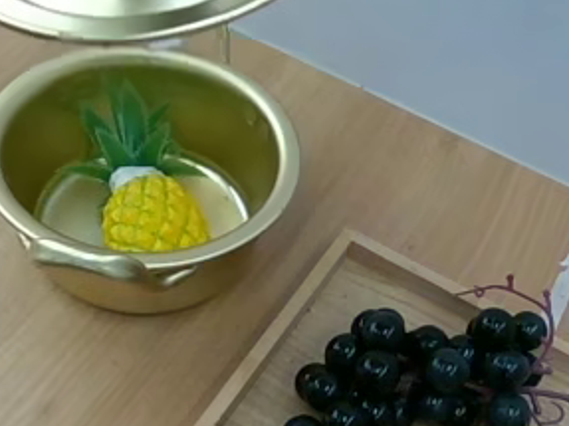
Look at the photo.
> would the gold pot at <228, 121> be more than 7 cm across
yes
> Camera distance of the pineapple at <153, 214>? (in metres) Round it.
around 0.39 m
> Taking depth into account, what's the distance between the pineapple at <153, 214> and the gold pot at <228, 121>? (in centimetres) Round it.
around 10 cm
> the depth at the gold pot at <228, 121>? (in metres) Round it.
around 0.46 m
